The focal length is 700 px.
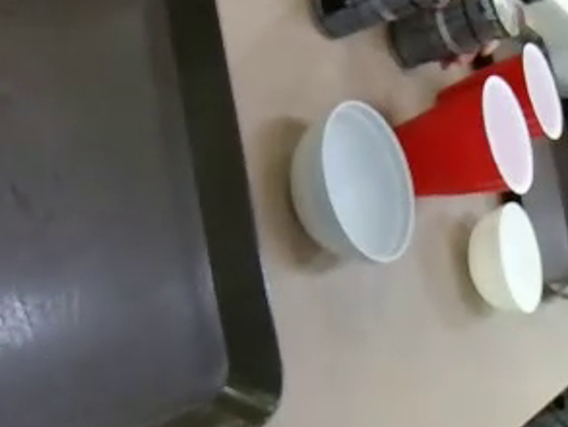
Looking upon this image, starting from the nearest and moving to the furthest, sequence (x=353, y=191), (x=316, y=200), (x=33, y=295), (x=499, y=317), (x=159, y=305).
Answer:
(x=33, y=295) < (x=159, y=305) < (x=316, y=200) < (x=353, y=191) < (x=499, y=317)

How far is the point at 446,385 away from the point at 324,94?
286 millimetres

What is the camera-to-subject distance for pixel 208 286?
1.312ft

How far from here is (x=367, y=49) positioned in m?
0.615

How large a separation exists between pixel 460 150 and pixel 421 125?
0.041m

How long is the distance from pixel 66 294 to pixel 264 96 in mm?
219

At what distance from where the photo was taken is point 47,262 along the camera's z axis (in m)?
0.317

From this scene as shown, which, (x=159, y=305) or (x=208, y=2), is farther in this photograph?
(x=208, y=2)

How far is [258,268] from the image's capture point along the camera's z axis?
40.1 cm

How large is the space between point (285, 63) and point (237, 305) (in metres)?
0.198

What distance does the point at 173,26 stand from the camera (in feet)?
1.359

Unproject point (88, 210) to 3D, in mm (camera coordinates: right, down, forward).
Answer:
(-97, -3, 342)

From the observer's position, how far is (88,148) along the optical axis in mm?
350

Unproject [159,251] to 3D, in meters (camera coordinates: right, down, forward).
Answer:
(-0.067, 0.019, 0.375)

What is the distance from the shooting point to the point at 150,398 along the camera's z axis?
34.9cm

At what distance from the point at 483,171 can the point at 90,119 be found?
323mm

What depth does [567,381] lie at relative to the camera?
919 mm

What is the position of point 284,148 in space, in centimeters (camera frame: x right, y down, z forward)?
(0.0, -4.5, 48.6)

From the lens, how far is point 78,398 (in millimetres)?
314

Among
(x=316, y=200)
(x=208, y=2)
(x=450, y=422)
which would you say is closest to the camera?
(x=208, y=2)

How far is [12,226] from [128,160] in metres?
0.083

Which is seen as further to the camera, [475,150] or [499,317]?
[499,317]

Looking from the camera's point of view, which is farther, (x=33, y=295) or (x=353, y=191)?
(x=353, y=191)
